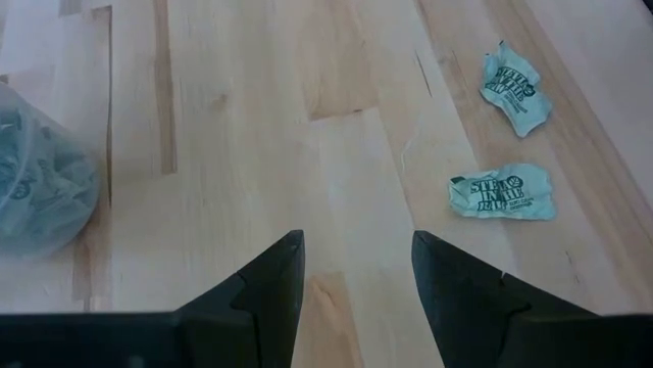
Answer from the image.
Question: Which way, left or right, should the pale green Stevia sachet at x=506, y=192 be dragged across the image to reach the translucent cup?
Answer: Left

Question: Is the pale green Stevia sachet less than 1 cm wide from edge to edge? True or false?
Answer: False

